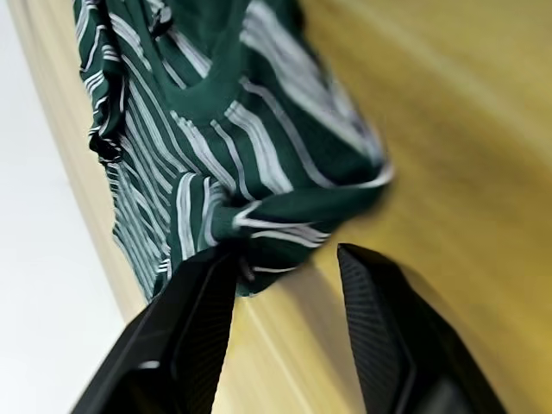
(1) Point (206, 152) — depth?
Solution: ~5.2 inches
(2) Point (272, 247) — depth?
Solution: ~3.8 inches
(3) Point (253, 168) — depth?
Solution: ~4.2 inches
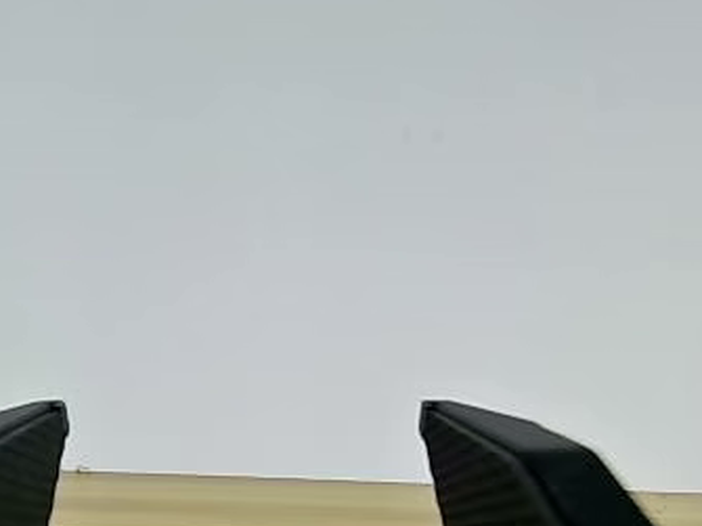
(4) Point (399, 248) — depth?
Solution: ~29.7 inches
(5) Point (361, 206) — depth?
Solution: ~29.6 inches
(6) Point (143, 143) — depth?
Solution: ~28.9 inches
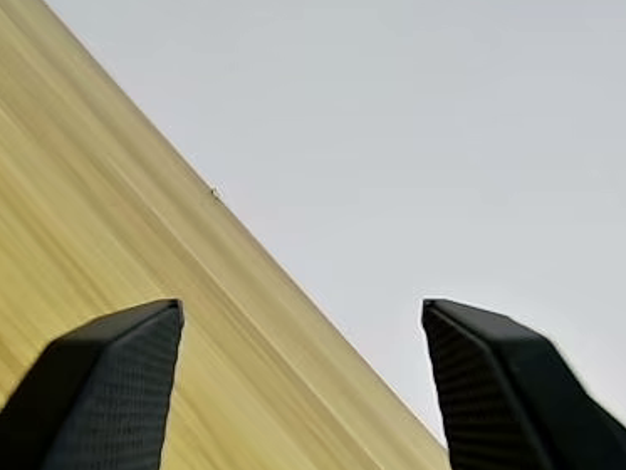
(7) Point (94, 393) — depth?
Solution: ~2.6 inches
(8) Point (250, 365) — depth?
Solution: ~20.2 inches
(9) Point (443, 396) — depth?
Solution: ~3.6 inches
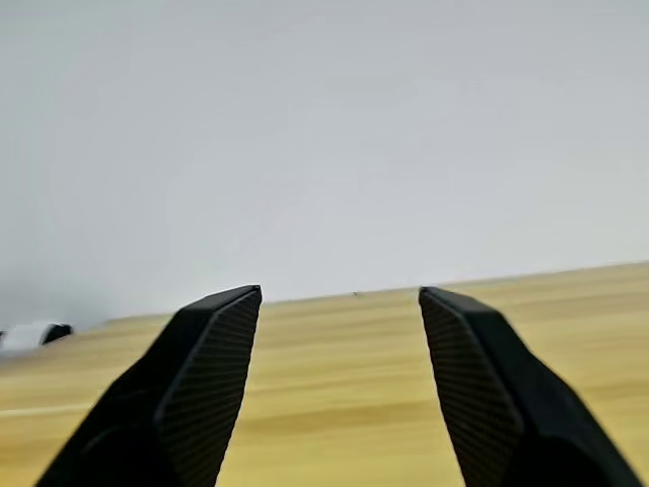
(10) Point (501, 426) — depth?
Solution: ~2.2 inches
(11) Point (490, 340) — depth?
Solution: ~2.5 inches
(12) Point (230, 429) — depth?
Solution: ~3.2 inches
